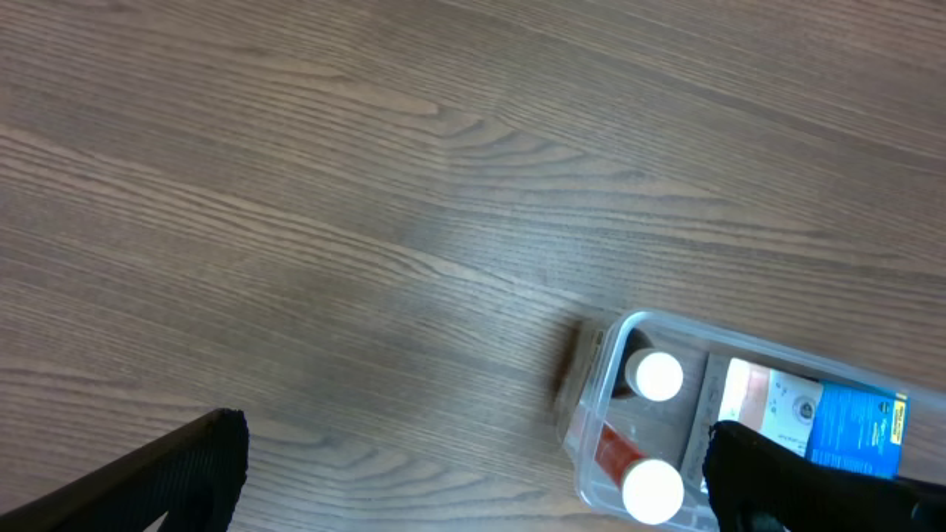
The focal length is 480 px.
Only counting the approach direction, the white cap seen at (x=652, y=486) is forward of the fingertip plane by 4.4 inches.
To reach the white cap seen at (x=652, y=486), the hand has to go right.
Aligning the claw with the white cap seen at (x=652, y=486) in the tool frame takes 3.9 inches to the right and 6.0 inches down.
